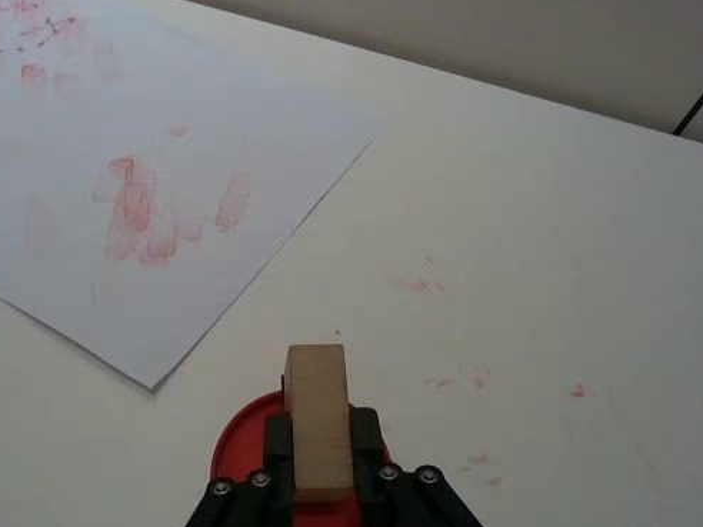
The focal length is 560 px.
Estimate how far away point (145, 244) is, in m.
0.255
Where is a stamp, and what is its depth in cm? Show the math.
Position in the image: (319, 417)
Edge pixels: (311, 344), (326, 502)
Span in pixels = √((326 − 311)² + (502 − 344)²) = 159 px
Real span ≈ 4.6 cm
Distance = focal length × real span / span in pixels = 560 × 4.6 / 159 = 16.2 cm
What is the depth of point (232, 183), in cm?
28.1
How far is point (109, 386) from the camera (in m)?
0.218
